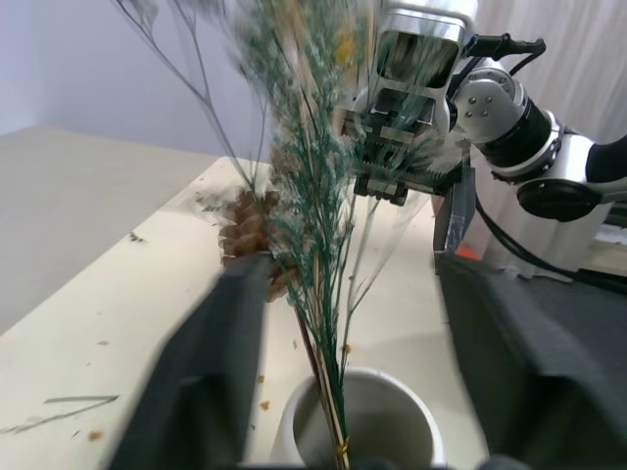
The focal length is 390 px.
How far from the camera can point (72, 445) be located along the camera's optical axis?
0.244 m

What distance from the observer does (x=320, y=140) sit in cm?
11.2

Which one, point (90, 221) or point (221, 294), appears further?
point (90, 221)

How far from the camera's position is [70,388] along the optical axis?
0.913 ft

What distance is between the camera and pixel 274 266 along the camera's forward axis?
0.111 meters

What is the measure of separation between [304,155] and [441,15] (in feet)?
0.470

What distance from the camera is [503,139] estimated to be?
31.0 cm

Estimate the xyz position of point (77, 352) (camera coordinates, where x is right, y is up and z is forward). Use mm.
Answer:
(-188, -93, 306)

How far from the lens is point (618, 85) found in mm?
1023

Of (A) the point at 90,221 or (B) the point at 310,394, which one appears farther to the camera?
(A) the point at 90,221

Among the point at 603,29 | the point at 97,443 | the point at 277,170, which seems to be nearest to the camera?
the point at 277,170

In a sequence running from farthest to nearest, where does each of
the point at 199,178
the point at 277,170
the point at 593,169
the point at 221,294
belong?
the point at 199,178, the point at 593,169, the point at 277,170, the point at 221,294

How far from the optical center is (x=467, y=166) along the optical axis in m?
0.258

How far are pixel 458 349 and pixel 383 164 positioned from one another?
180 mm

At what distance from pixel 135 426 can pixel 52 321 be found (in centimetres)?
33.9

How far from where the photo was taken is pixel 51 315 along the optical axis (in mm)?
337

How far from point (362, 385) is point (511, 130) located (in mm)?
243

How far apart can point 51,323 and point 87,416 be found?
0.110 metres

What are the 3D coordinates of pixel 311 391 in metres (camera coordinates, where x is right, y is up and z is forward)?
(-0.001, -0.064, 0.159)

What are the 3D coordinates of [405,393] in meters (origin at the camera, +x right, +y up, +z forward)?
(0.039, -0.067, 0.164)

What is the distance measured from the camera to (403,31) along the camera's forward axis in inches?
7.82

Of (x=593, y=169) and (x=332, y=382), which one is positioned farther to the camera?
(x=593, y=169)

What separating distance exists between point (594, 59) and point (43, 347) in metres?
1.305
